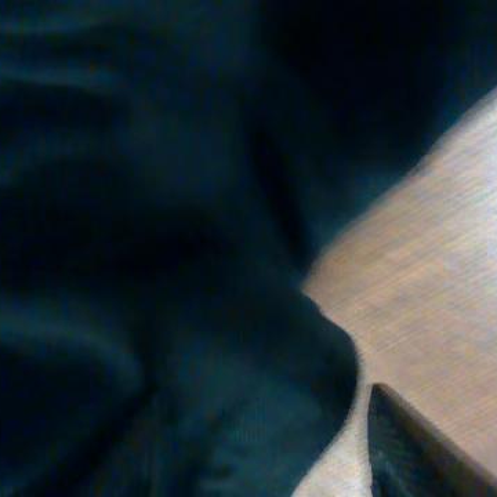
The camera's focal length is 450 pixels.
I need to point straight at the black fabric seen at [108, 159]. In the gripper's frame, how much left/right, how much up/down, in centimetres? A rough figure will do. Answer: Left 3 cm, up 5 cm.
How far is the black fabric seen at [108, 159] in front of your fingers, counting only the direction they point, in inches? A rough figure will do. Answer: 1 in.
